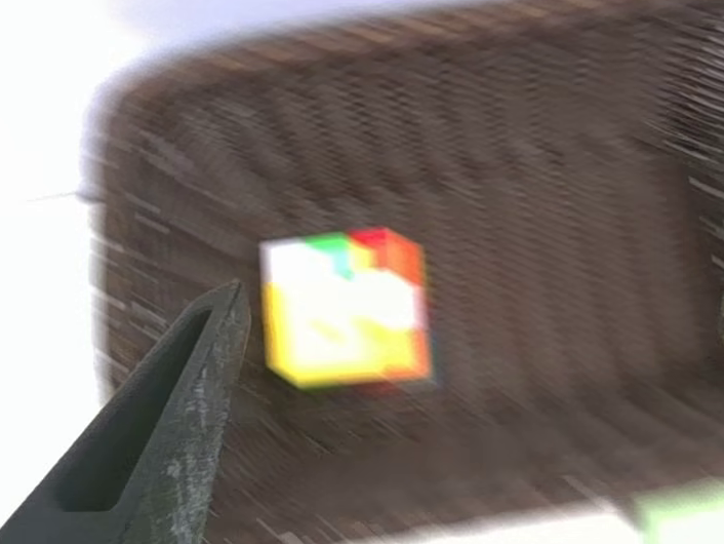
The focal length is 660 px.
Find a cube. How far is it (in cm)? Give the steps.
Position in the image: (344, 308)
Edges: (339, 233), (350, 384)
Size in pixels = √((350 - 339)² + (384 - 233)²) = 151 px
Actual size ≈ 6.4 cm
Distance = focal length · actual size / size in pixels = 660 · 6.4 / 151 = 28.0 cm
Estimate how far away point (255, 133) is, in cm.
30.7
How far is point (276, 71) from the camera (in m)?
0.272
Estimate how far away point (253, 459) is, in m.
0.284
